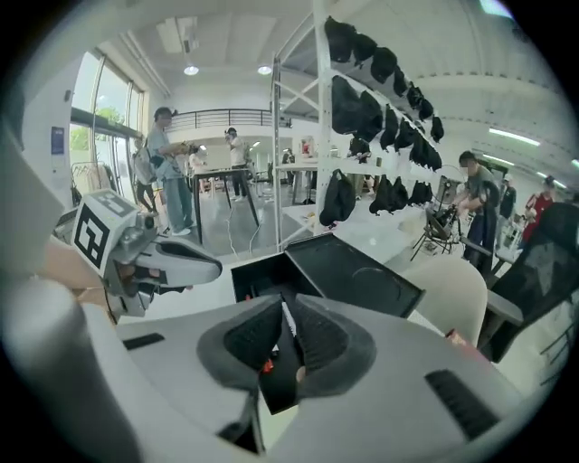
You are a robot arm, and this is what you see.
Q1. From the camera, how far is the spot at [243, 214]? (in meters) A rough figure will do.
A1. I'd say 2.23 meters.

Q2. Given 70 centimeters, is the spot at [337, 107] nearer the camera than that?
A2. Yes

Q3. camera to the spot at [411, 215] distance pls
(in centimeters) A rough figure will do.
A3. Roughly 110 centimeters.

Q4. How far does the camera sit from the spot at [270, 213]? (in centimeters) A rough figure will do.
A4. I'd say 229 centimeters.

